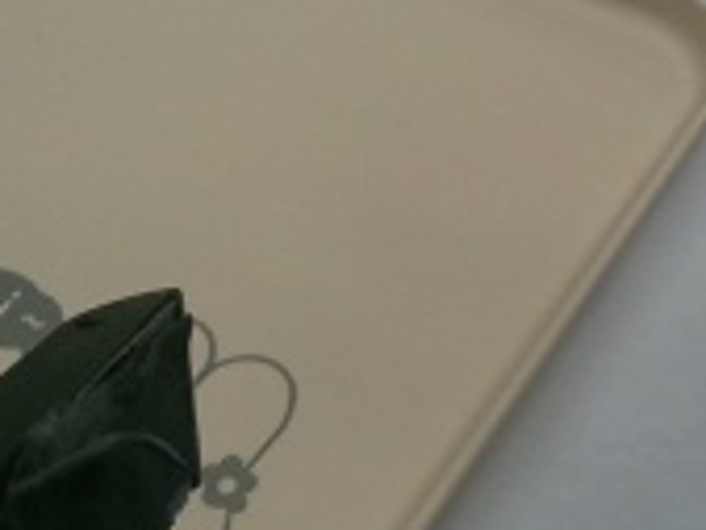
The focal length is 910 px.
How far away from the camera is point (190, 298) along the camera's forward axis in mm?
217

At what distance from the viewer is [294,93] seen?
0.848 feet

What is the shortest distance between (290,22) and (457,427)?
145 mm

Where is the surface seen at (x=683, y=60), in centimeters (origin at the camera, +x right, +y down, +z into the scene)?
(9.6, -6.0, 25.4)

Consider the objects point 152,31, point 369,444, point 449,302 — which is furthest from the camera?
point 152,31

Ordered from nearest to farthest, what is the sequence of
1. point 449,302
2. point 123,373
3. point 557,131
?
point 123,373
point 449,302
point 557,131

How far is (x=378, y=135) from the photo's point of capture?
0.246m

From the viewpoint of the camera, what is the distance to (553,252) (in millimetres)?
216

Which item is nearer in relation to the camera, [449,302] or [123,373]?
[123,373]

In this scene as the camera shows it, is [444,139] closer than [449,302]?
No

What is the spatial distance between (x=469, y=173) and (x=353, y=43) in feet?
0.204

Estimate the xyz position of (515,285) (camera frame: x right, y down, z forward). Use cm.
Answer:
(3.9, 0.5, 21.1)

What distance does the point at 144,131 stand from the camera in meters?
0.254

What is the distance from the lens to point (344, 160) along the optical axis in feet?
0.790

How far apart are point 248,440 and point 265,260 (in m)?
0.048

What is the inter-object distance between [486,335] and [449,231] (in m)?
0.032

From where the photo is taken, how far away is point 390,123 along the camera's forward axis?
24.8 cm

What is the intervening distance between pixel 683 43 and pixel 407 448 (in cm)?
15.1

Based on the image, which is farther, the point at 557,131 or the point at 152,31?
the point at 152,31

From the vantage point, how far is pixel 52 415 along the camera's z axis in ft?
0.245

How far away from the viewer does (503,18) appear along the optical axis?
27.2 cm

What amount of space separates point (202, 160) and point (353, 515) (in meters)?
0.107

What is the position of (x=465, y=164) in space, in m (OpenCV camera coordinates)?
(0.030, -0.026, 0.236)
